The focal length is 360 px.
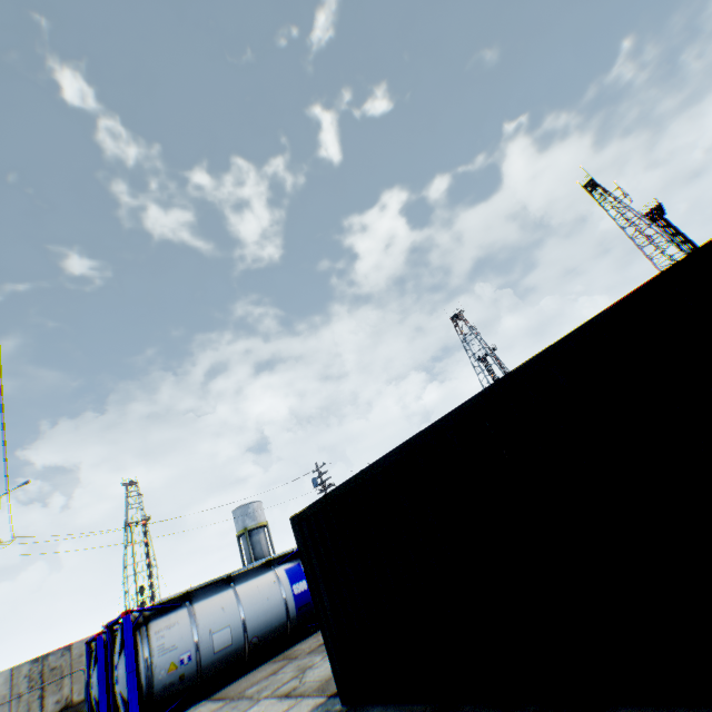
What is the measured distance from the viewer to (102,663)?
13062mm

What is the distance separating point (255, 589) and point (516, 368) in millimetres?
13252

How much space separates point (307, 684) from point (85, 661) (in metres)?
22.3

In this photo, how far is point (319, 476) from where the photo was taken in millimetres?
31984

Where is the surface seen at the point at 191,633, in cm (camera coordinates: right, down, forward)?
(-509, 861, 1105)

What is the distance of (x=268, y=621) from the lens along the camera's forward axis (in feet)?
40.9

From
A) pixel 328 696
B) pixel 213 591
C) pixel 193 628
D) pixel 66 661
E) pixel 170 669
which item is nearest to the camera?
pixel 328 696

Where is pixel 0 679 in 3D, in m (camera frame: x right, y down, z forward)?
(-18.55, 16.87, 18.58)

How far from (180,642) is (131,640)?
1.37 metres

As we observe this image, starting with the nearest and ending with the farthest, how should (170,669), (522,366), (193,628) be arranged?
(522,366) → (170,669) → (193,628)

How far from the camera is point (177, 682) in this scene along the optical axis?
10344 millimetres

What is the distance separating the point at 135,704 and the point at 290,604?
5048 millimetres

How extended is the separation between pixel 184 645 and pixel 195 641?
0.32 metres

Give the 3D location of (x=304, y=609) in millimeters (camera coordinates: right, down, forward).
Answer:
(-1947, 9525, 13398)

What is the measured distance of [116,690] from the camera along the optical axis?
10.8 m

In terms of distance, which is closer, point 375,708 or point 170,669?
point 375,708

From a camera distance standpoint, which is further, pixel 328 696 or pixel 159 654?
pixel 159 654

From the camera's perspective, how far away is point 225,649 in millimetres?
11352

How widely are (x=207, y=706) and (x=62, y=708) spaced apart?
710 inches

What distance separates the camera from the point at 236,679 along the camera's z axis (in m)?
11.3

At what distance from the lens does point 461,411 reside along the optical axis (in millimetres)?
4488

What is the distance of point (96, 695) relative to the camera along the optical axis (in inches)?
519

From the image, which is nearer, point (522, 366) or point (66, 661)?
point (522, 366)
